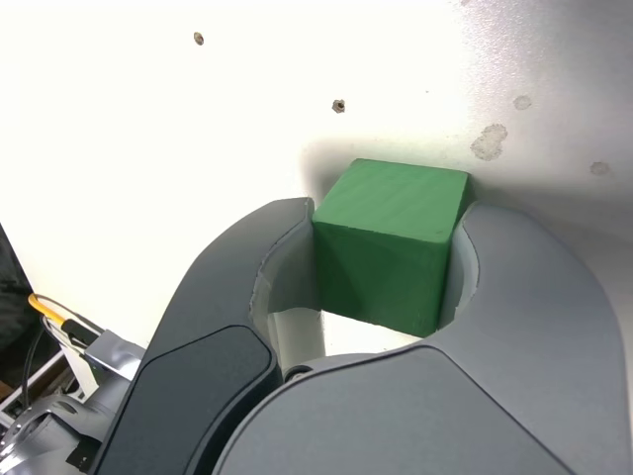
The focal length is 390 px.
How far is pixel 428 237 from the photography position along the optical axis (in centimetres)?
9.8

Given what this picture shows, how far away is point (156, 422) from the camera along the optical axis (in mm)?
63

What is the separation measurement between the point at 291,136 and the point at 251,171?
29 mm

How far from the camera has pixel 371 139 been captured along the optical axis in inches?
5.26

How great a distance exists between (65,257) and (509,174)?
34.1 centimetres

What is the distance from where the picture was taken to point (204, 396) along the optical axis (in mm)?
66

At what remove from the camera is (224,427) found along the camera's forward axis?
0.204ft

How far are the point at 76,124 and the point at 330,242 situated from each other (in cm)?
17.3

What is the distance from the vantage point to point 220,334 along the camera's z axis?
76 mm

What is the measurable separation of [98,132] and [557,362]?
219mm

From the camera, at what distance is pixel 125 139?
0.193 meters

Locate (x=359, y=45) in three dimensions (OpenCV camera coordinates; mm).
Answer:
(14, -59, 116)

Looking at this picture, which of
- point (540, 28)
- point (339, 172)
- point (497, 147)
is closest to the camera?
point (540, 28)

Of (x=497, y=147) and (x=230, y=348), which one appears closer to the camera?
(x=230, y=348)

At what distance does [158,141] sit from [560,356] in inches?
7.05

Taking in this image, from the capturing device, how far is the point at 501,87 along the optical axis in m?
0.106

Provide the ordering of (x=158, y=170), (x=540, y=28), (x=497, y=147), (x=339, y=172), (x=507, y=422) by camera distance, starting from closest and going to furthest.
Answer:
(x=507, y=422) < (x=540, y=28) < (x=497, y=147) < (x=339, y=172) < (x=158, y=170)

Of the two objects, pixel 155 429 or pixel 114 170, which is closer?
pixel 155 429

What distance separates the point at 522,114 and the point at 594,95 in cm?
1.7

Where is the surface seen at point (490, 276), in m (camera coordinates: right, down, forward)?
(0.036, 0.008, 0.078)

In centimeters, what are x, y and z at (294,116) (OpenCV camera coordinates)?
(-0.7, -4.5, 14.2)

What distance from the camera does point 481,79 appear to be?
0.353 ft

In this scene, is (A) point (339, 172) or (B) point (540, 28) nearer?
(B) point (540, 28)
